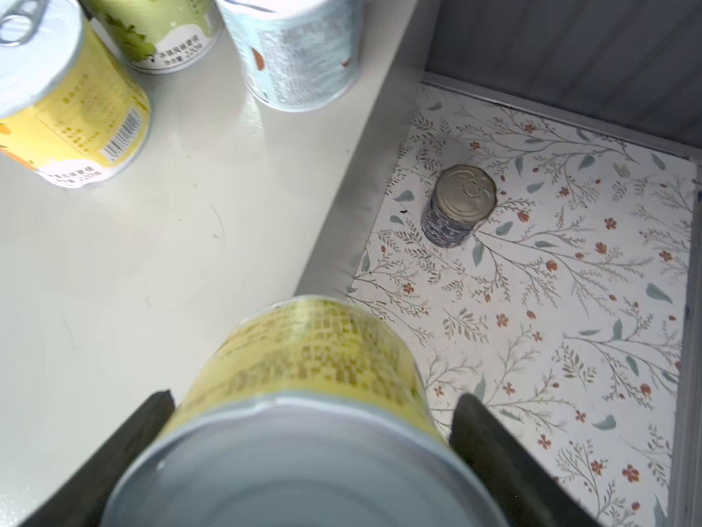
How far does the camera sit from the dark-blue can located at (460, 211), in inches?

16.8 in

